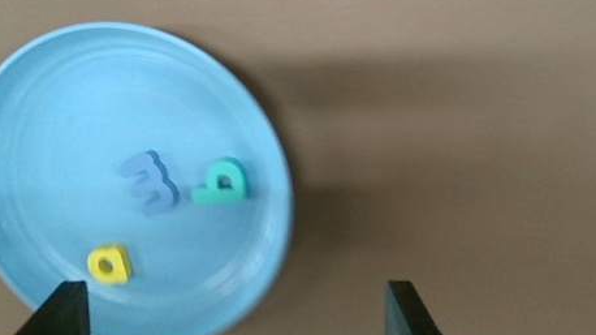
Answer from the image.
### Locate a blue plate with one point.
(46, 121)

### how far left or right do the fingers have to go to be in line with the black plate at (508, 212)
No black plate in this image

